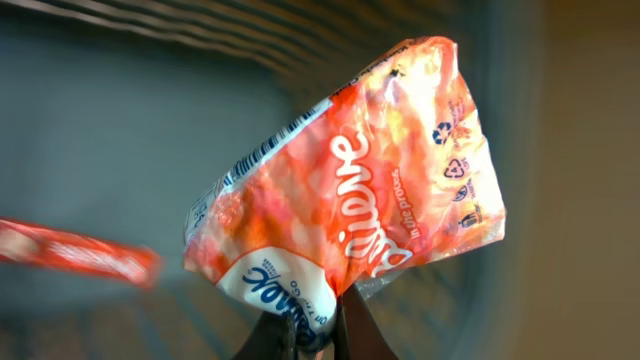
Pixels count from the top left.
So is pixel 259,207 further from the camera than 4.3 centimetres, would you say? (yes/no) Yes.
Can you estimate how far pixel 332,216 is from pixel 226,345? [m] 0.400 metres.
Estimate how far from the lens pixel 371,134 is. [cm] 7.3 centimetres.
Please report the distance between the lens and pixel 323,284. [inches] 2.9 inches.
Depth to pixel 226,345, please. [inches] 15.7 inches.
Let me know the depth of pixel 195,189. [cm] 32.7 centimetres.
